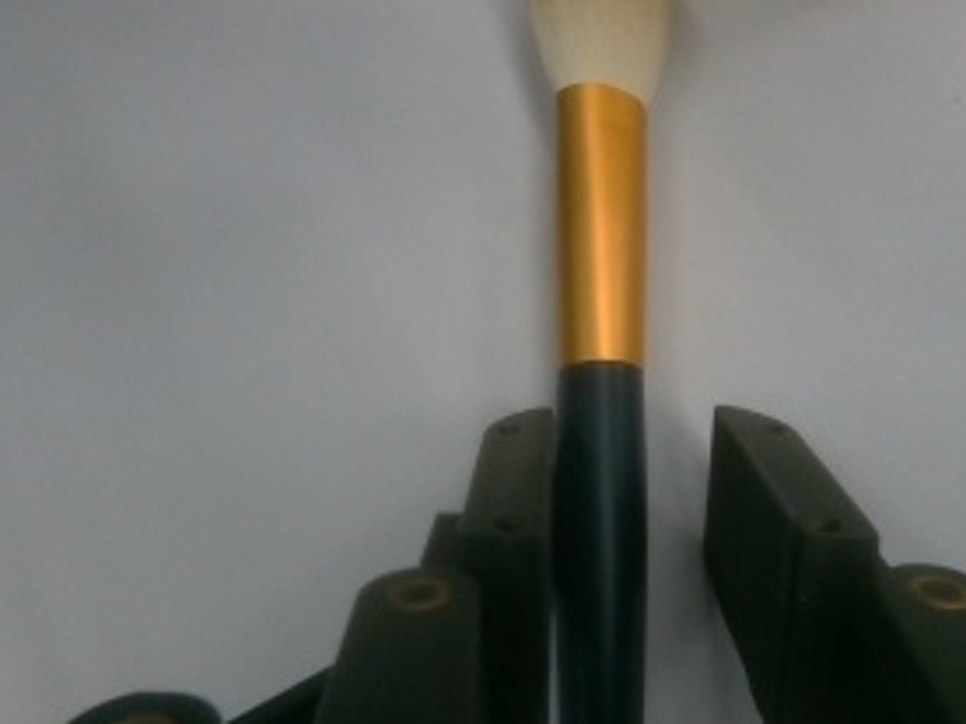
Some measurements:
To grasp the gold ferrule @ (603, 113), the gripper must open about 1.1 cm.
